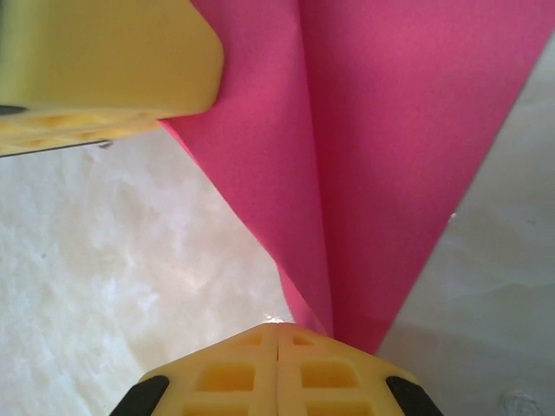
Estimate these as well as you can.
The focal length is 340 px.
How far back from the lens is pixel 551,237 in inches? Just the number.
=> 2.9
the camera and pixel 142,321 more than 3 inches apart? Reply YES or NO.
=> YES
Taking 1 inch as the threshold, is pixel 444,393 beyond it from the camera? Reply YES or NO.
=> YES
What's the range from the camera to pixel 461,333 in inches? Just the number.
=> 3.2
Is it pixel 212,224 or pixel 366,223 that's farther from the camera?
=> pixel 212,224
